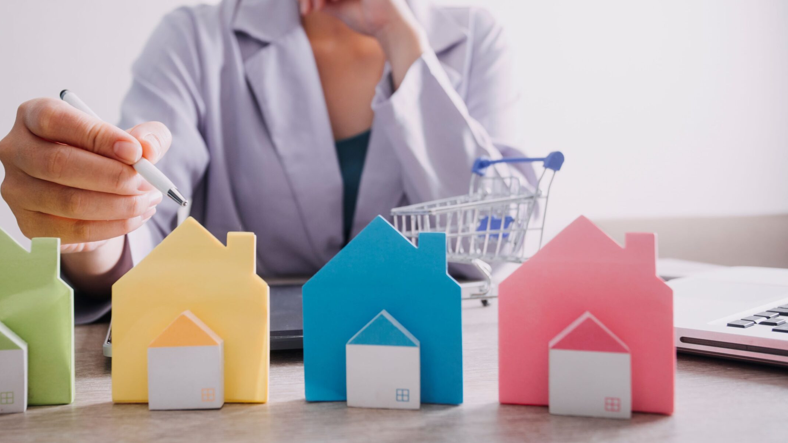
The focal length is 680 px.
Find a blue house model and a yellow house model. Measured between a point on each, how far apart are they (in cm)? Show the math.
Blue house model: pixel (390, 291), depth ≈ 43.3 cm
Yellow house model: pixel (200, 294), depth ≈ 44.5 cm
Offset in the image plane ≈ 12.3 cm
Depth offset = 44.5 - 43.3 = 1.2 cm
Total distance = √(offset in the image plane² + depth offset²) = √(12.3² + 1.2²) = 12.4 cm
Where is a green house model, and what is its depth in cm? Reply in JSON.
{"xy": [0, 297], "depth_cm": 44.1}
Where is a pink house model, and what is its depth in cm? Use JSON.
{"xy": [597, 293], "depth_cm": 41.9}
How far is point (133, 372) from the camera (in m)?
0.44
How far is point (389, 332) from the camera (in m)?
0.42
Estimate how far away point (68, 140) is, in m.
0.56
